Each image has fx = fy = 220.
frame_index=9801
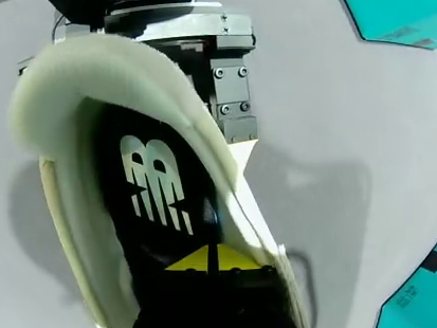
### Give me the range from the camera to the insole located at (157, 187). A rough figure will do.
4 in

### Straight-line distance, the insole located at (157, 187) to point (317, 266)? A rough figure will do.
7 in

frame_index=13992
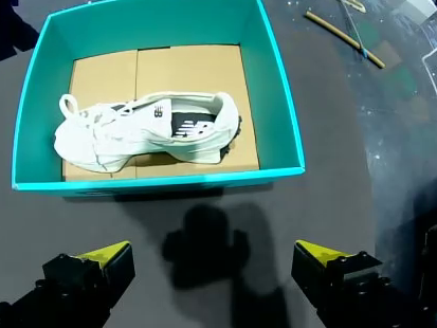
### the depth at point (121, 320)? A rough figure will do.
12 in

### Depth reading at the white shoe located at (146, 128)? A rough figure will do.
10 in

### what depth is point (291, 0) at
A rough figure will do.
57 in

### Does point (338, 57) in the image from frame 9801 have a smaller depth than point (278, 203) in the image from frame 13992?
Yes

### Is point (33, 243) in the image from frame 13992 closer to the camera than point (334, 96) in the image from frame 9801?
No

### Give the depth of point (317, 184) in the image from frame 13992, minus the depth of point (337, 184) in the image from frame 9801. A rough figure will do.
8 in

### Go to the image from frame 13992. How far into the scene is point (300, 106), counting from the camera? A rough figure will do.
17 in

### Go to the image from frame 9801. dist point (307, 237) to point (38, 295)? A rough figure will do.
11 in

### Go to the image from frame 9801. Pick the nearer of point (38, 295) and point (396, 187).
Point (38, 295)

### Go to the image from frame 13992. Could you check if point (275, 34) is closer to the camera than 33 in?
Yes

